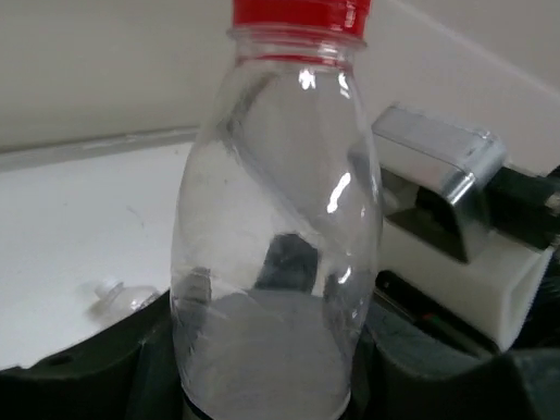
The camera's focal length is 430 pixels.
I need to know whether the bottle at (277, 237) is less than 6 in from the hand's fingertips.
yep
